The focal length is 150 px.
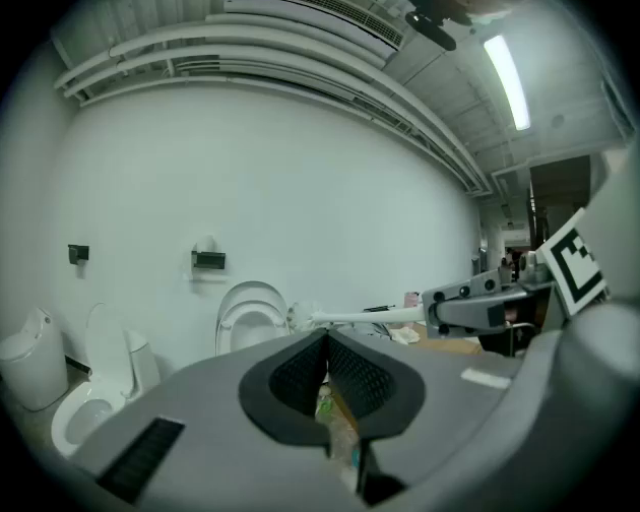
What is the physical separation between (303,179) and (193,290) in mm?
1041

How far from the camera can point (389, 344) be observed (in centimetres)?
7.6

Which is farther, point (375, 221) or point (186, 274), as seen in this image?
point (375, 221)

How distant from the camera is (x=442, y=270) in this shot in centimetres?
166.2

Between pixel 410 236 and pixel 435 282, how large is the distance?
2.359 feet

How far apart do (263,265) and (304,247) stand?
0.292 m

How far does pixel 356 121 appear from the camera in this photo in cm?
127.1

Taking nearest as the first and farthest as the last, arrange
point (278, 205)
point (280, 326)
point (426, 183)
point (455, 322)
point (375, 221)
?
point (455, 322), point (280, 326), point (278, 205), point (375, 221), point (426, 183)

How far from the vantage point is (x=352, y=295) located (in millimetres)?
1146

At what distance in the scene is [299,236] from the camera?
3.337 feet

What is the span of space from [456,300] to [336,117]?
1760mm

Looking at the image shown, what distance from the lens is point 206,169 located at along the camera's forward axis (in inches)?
31.40

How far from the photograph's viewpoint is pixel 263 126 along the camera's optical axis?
932 millimetres

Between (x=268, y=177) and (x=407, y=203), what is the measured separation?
137.9 cm

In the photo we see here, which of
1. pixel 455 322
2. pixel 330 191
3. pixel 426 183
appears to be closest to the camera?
pixel 455 322

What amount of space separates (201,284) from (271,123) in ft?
4.214

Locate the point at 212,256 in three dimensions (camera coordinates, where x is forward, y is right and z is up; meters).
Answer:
(0.747, -0.591, -0.004)

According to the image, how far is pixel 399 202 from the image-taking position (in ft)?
4.594

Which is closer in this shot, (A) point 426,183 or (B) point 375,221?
(B) point 375,221

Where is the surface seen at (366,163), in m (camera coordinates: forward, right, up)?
(1.271, 0.433, 0.871)

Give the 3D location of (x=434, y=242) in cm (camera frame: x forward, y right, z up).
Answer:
(160.6, 138.6, 16.3)

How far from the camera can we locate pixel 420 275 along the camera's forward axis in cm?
146.8

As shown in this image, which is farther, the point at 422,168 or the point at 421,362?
the point at 422,168
